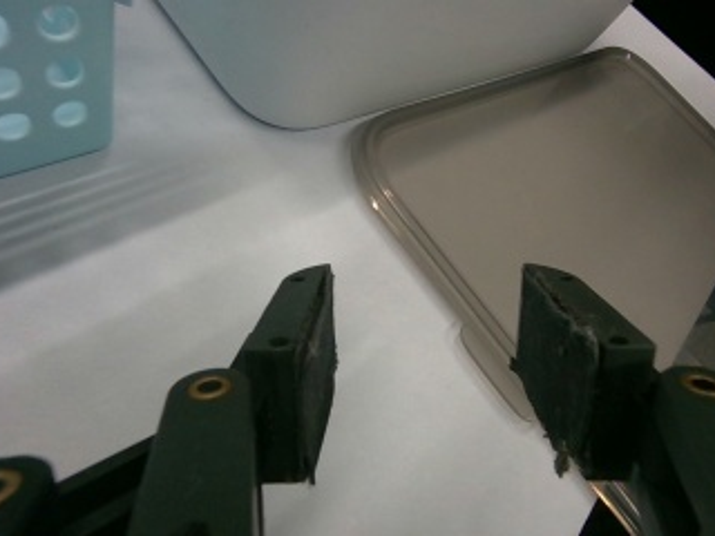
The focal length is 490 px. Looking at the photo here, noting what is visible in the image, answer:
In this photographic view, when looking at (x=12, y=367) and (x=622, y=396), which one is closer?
(x=622, y=396)

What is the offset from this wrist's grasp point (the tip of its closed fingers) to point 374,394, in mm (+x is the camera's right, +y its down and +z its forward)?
(-12, 34, 47)

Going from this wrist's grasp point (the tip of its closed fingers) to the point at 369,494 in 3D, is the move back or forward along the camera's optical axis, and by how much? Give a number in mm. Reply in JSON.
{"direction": "forward", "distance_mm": 30}

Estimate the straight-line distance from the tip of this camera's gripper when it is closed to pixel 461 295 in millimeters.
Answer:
80

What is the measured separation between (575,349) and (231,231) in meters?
0.126

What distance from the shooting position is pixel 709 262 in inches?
10.64

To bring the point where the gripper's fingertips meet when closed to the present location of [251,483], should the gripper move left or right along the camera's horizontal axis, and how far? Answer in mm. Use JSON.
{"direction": "left", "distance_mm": 29}

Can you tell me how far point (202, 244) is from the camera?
16.5 cm

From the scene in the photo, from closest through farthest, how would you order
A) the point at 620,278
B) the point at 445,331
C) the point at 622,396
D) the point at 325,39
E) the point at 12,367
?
1. the point at 622,396
2. the point at 12,367
3. the point at 325,39
4. the point at 445,331
5. the point at 620,278

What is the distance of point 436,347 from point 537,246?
3.21 inches

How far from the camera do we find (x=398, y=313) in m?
0.179

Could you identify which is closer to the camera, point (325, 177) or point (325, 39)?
point (325, 39)

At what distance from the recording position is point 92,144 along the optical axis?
0.530 ft

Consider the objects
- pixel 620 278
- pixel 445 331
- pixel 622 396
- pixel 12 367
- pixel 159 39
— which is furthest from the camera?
pixel 620 278

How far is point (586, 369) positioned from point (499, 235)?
150 millimetres

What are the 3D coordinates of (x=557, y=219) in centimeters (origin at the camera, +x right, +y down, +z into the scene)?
(10.1, -2.4, 23.8)

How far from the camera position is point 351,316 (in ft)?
0.563

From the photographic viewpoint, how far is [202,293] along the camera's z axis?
0.156 meters

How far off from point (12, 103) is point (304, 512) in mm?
132

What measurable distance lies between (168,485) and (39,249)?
12.1 cm

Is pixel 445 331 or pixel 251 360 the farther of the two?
pixel 445 331

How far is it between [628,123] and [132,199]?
0.310 m

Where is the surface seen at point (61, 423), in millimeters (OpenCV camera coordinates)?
(-74, 39, 126)

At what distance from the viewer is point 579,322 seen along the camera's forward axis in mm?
77

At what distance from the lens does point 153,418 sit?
0.133 meters

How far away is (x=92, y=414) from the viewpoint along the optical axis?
12.9 cm

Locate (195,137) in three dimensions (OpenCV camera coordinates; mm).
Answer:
(-60, -49, 186)
